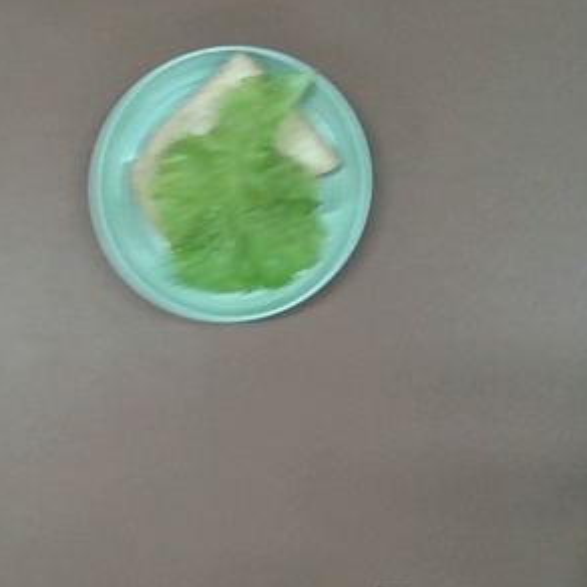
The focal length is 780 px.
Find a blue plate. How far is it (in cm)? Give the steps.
Pixel: (135, 248)
Edge pixels: (89, 183), (370, 183)
Apparent span = 370 - 89 = 281 px
True span ~ 20.5 cm
Distance = focal length * true span / apparent span = 780 * 20.5 / 281 = 56.9 cm
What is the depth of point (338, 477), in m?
0.575
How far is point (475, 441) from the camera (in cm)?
56.6
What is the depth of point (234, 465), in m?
0.583
